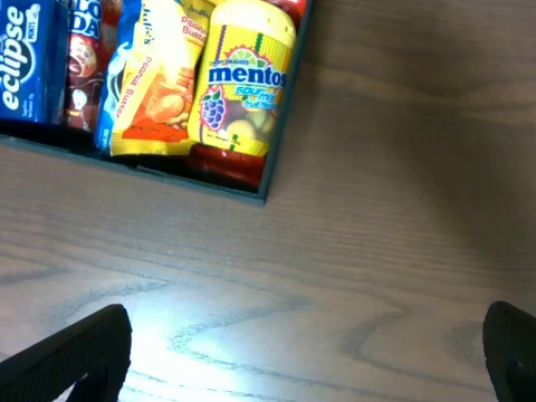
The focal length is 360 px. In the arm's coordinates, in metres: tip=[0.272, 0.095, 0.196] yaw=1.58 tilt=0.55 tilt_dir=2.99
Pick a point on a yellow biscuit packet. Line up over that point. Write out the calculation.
Yellow biscuit packet: at (162, 31)
Spot straight below the gripper: (277, 270)
Offset right in the picture ≈ -0.074 m
Offset up in the picture ≈ 0.147 m
Picture right, in the arm's axes = (cos(yaw), sin(yaw)) = (cos(1.58), sin(1.58)) = (-0.009, 1.000)
Picture up, in the arm's axes = (-sin(yaw), cos(yaw)) = (-1.000, -0.009)
Move = offset right * picture right + offset up * picture up = -0.074 * (-0.009, 1.000) + 0.147 * (-1.000, -0.009) = (-0.146, -0.075) m
Target = tip + move = (0.272, 0.095) + (-0.146, -0.075) = (0.126, 0.020) m
Length of the move = sqrt((-0.146)^2 + (-0.075)^2) = 0.164 m
Lined up already (within 0.02 m)? 0.164 >= 0.02, so no
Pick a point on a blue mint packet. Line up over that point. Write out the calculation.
Blue mint packet: at (30, 21)
Spot straight below the gripper: (277, 270)
Offset right in the picture ≈ -0.158 m
Offset up in the picture ≈ 0.156 m
Picture right, in the arm's axes = (cos(yaw), sin(yaw)) = (cos(1.58), sin(1.58)) = (-0.009, 1.000)
Picture up, in the arm's axes = (-sin(yaw), cos(yaw)) = (-1.000, -0.009)
Move = offset right * picture right + offset up * picture up = -0.158 * (-0.009, 1.000) + 0.156 * (-1.000, -0.009) = (-0.155, -0.159) m
Target = tip + move = (0.272, 0.095) + (-0.155, -0.159) = (0.117, -0.064) m
Length of the move = sqrt((-0.155)^2 + (-0.159)^2) = 0.222 m
Lined up already (within 0.02 m)? 0.222 >= 0.02, so no
